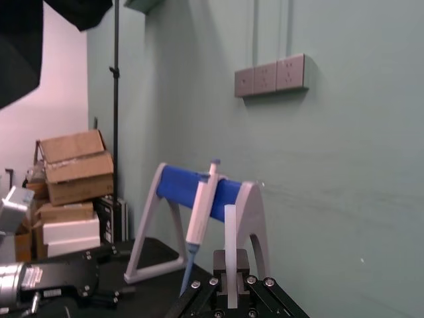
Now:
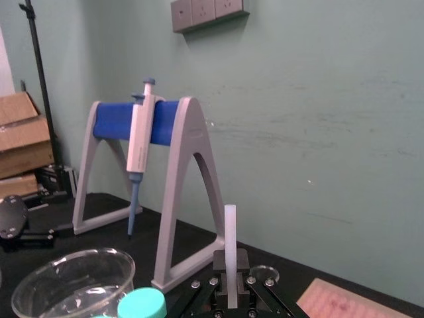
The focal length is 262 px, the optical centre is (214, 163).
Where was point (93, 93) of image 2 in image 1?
[154, 137]
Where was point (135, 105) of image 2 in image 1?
[200, 183]
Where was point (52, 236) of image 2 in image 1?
[117, 299]
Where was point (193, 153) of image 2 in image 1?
[250, 234]
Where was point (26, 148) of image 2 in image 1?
[90, 178]
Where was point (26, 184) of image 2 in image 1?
[85, 212]
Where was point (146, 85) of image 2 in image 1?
[212, 164]
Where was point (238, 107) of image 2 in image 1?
[290, 172]
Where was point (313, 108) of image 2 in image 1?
[370, 186]
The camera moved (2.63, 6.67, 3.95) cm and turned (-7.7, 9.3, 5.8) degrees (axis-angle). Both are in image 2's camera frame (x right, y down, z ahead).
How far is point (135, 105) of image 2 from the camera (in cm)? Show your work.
In image 1: (200, 183)
Lens distortion: small
With the camera's turn undone = (200, 183) rotated by (7.7, -9.3, -5.8) degrees = (157, 151)
Parallax in y = 151 - 105 = 46 px
Pixels from centre = 151 - 163 = -12 px
Depth = (focal length * move down - pixels from centre * move ahead) / parallax = (262 * 6.67 - (-12) * 3.95) / 46 = (1747.54 - (-47.4)) / 46 = 1794.94 / 46 = 39.0 cm
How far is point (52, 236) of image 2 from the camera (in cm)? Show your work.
In image 1: (117, 299)
Lens distortion: small
With the camera's turn undone = (117, 299) rotated by (7.7, -9.3, -5.8) degrees = (86, 276)
Parallax in y = 276 - 236 = 40 px
Pixels from centre = 276 - 163 = 113 px
Depth = (focal length * move down - pixels from centre * move ahead) / parallax = (262 * 6.67 - 113 * 3.95) / 40 = (1747.54 - 446.35) / 40 = 1301.19 / 40 = 32.5 cm
